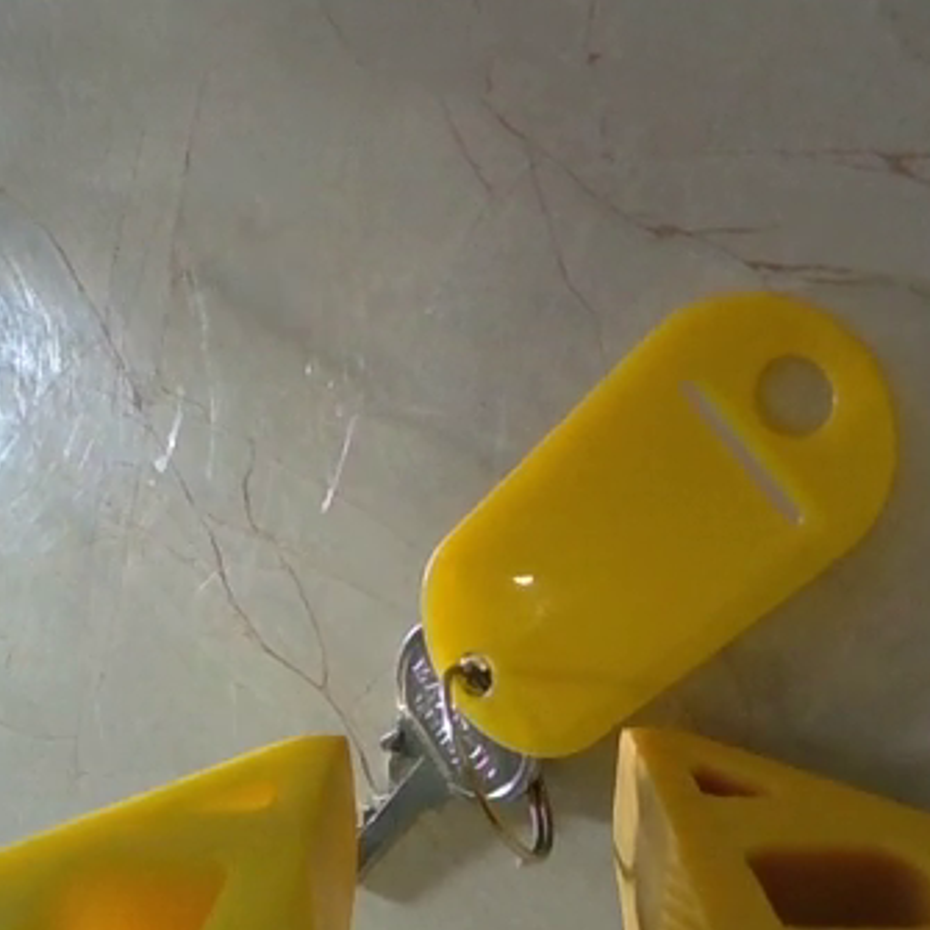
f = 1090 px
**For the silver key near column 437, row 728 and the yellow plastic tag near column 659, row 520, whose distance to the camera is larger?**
The silver key is the more distant one.

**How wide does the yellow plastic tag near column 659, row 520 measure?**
About 0.022m.

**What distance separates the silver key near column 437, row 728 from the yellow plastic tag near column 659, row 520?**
Estimated: 0.037m.

